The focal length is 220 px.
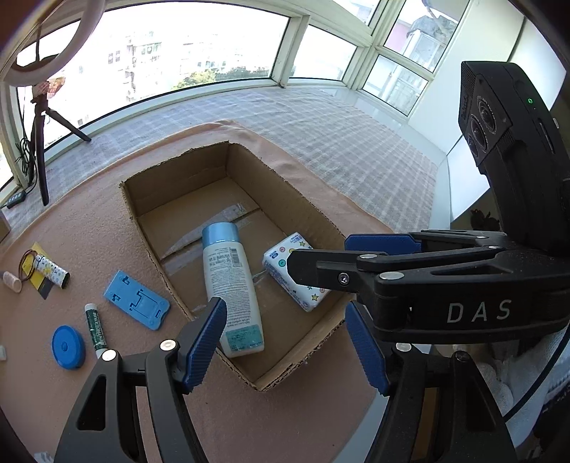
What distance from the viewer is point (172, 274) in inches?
9.16

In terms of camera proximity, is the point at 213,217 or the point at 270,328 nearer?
the point at 270,328

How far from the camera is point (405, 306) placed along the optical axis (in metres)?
0.060

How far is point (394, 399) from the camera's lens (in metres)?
0.047

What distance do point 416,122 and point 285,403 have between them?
63.56 inches

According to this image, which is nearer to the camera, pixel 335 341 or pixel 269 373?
pixel 269 373

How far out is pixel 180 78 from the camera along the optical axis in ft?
1.515

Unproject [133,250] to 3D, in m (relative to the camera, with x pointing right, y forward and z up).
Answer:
(-0.196, 0.231, -0.013)

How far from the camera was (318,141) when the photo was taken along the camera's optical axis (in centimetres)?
51.2

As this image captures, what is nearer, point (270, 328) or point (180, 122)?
point (270, 328)

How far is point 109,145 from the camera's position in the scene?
325 millimetres

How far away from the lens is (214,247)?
0.765 ft

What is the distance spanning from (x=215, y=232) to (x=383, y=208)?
34.5 centimetres

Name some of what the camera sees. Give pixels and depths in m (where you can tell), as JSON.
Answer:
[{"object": "patterned tube", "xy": [53, 274]}, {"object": "blue cap", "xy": [221, 233], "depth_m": 0.246}, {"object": "blue round case", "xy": [67, 345]}, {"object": "open cardboard box", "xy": [177, 177], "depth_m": 0.271}, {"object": "blue phone stand", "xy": [137, 299], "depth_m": 0.197}, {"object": "lip balm tube", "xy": [96, 331]}]

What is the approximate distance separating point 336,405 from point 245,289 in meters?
0.172

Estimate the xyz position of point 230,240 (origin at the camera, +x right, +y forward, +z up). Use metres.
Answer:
(-0.062, 0.242, 0.001)

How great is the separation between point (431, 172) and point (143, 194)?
35.87 inches

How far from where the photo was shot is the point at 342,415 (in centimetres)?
18.7
